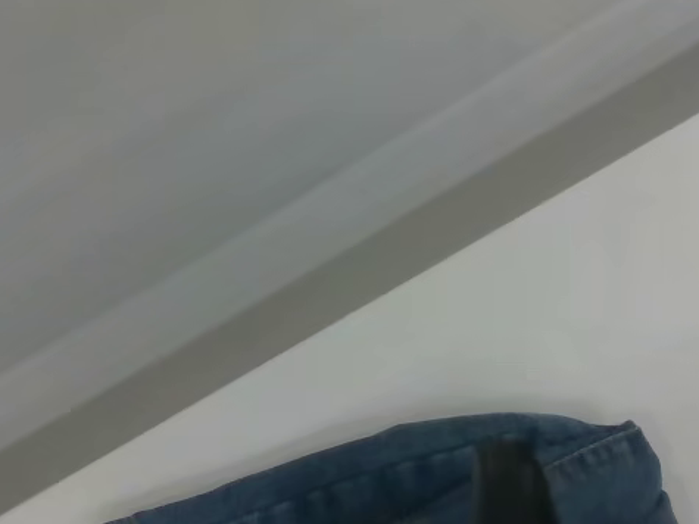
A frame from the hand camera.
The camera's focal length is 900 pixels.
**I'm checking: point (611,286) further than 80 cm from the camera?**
no

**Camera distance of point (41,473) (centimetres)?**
48.7 cm

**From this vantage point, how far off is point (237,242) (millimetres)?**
486 mm

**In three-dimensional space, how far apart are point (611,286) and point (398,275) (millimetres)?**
119 mm

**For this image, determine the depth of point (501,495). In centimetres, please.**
10.6 cm

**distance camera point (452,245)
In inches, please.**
20.4 in

